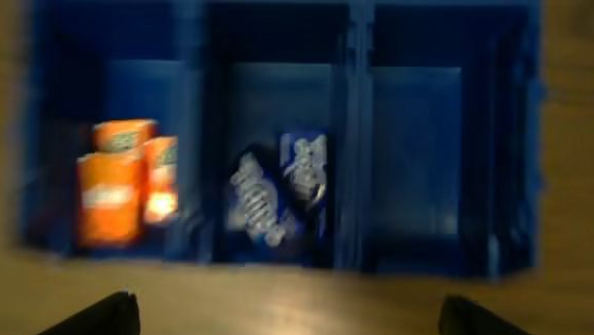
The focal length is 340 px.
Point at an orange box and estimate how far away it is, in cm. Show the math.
Position in the image: (110, 173)
Opposite edges: (109, 153), (109, 245)
Size in the image = 245 - 153 = 92 px
Real size ~ 6.5 cm
Depth = focal length * real size / size in the image = 340 * 6.5 / 92 = 24.0 cm
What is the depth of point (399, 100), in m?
0.27
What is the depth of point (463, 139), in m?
0.26
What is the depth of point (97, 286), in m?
0.27
